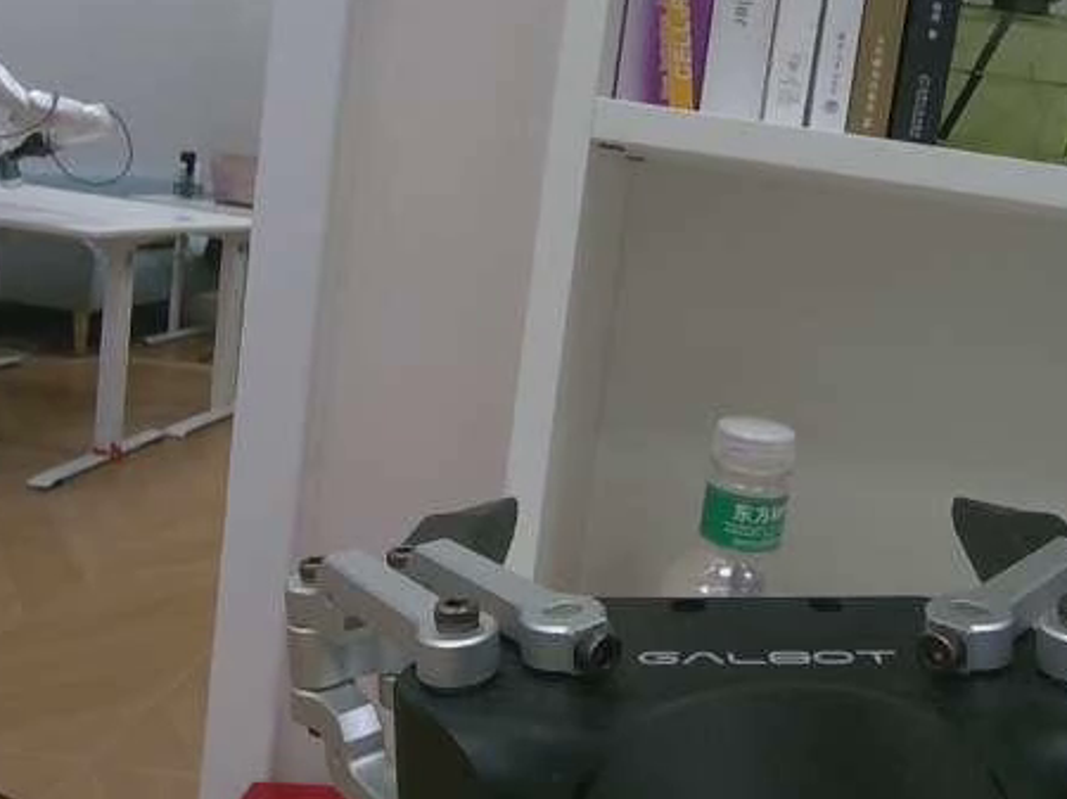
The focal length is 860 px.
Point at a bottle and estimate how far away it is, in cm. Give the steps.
Location: (745, 501)
Opposite edges: (701, 502), (783, 528)
Apparent span = √((783 − 701)² + (528 − 502)²) = 86 px
Real span ≈ 3.9 cm
Depth = focal length × real span / apparent span = 860 × 3.9 / 86 = 39.0 cm
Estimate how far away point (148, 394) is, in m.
3.057
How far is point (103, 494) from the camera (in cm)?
224.7
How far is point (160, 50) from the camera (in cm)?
387.2
